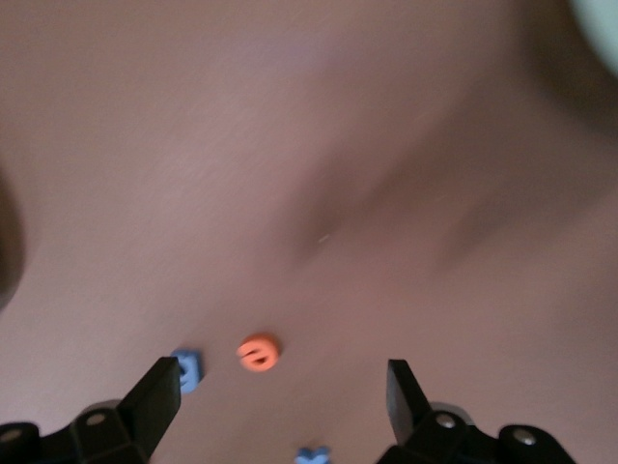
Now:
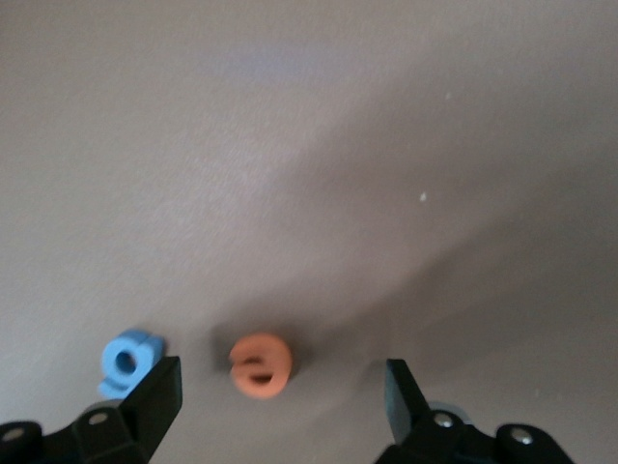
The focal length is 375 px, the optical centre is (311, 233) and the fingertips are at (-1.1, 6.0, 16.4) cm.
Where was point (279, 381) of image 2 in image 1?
[272, 360]
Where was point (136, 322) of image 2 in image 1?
[180, 342]
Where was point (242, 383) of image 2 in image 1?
[249, 365]
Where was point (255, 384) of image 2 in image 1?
[257, 363]
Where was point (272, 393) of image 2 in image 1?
[269, 367]
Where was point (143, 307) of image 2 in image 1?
[183, 330]
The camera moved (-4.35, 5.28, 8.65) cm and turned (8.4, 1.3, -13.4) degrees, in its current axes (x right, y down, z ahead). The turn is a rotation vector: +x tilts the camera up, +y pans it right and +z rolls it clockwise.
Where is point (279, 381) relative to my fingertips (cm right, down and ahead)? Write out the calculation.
In image 1: (272, 360)
Lens distortion: small
Without the rotation = (272, 360) rotated by (-8.4, -1.3, 13.4) degrees = (224, 410)
Shift in x = 224 − 279 = -55 px
Pixels from centre = 224 − 311 = -87 px
Depth = (focal length × move right − pixels from centre × move ahead) / shift = (375 × (-4.35) − (-87) × 8.65) / (-55) = (-1631.25 − (-752.55)) / (-55) = -878.7 / (-55) = 16.0 cm
Right of the camera = (x − centre x) × depth / focal length = (279 − 311) × 16.0 / 375 = -1.4 cm
Down from the camera = (y − centre y) × depth / focal length = (381 − 233) × 16.0 / 375 = 6.3 cm
From the fingertips = (right, down, depth) − fingertips = (-1.4, 6.3, 16.0) − (-1.1, 6.0, 16.4) = (-0.3, 0.3, -0.4) cm
Between the fingers? yes
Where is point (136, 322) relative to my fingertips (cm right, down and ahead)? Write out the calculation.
In image 1: (180, 342)
Lens distortion: small
Without the rotation = (180, 342) rotated by (-8.4, -1.3, 13.4) degrees = (134, 368)
Shift in y = 368 − 322 = 46 px
Pixels from centre = 368 − 233 = 135 px
Depth = (focal length × move down − pixels from centre × move ahead) / shift = (375 × 5.28 − 135 × 8.65) / 46 = (1980 − 1167.75) / 46 = 812.25 / 46 = 17.7 cm
Right of the camera = (x − centre x) × depth / focal length = (136 − 311) × 17.7 / 375 = -8.3 cm
Down from the camera = (y − centre y) × depth / focal length = (322 − 233) × 17.7 / 375 = 4.2 cm
From the fingertips = (right, down, depth) − fingertips = (-8.3, 4.2, 17.7) − (-1.1, 6.0, 16.4) = (-7.2, -1.8, 1.3) cm
Between the fingers? no
